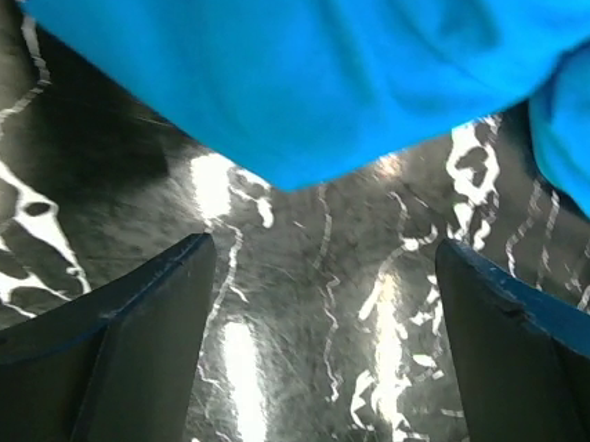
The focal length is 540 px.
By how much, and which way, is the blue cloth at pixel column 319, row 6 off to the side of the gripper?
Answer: Left by 0.002m.
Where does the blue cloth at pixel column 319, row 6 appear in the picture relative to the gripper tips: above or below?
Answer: Above.
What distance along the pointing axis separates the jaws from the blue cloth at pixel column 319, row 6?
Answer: About 0.059m.
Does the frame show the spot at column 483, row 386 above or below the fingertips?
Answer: Below.
